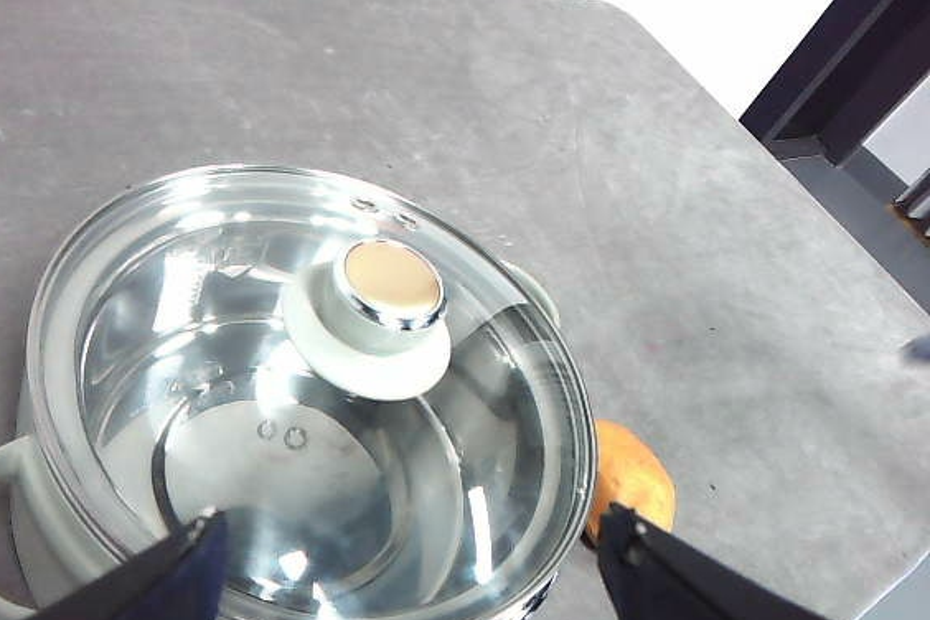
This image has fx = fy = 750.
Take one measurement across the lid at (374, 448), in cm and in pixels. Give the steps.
Actual size ≈ 23.3 cm
Endpoints: (62, 250), (556, 564)
Size in pixels = √((556 - 62)² + (564 - 250)²) = 585 px
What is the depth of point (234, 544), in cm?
37.1
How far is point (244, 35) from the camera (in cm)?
69.5
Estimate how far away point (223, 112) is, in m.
0.612
